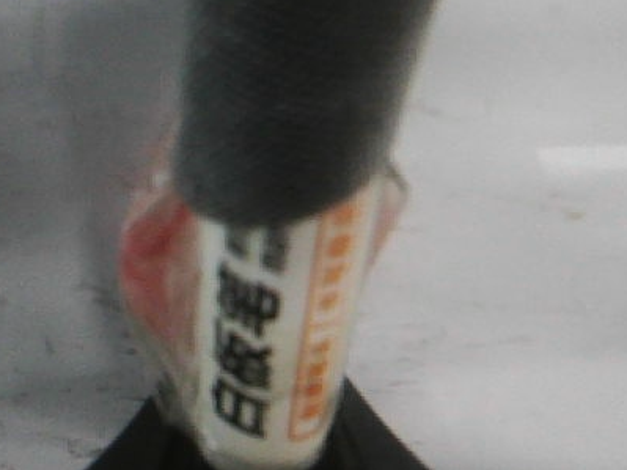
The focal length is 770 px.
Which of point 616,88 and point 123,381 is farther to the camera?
point 123,381

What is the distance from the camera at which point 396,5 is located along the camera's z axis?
0.075 meters

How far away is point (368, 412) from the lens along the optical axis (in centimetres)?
10.6

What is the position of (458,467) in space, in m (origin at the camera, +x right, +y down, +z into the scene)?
(0.025, 0.041, 0.137)

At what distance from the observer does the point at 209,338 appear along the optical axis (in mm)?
90

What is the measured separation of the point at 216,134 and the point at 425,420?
70mm

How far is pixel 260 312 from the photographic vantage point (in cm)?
8.6

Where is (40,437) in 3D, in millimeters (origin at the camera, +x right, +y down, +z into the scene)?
(-47, 35, 128)

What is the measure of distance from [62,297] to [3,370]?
0.062 ft

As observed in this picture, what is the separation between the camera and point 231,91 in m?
0.074

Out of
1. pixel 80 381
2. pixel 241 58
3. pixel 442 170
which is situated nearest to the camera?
pixel 241 58

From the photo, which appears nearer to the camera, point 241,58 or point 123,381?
point 241,58

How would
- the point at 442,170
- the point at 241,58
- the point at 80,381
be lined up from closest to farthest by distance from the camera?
the point at 241,58, the point at 442,170, the point at 80,381

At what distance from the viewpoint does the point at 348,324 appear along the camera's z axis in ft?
0.307

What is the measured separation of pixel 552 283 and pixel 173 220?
0.169 ft

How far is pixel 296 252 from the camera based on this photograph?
8.1 centimetres

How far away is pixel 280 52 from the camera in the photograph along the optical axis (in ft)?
0.234

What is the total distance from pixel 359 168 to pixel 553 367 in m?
0.055

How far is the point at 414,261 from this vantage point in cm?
10.3

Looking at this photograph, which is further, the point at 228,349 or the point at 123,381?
the point at 123,381

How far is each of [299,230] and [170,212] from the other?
1.9 cm

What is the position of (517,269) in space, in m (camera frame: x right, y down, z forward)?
(0.027, 0.005, 0.104)
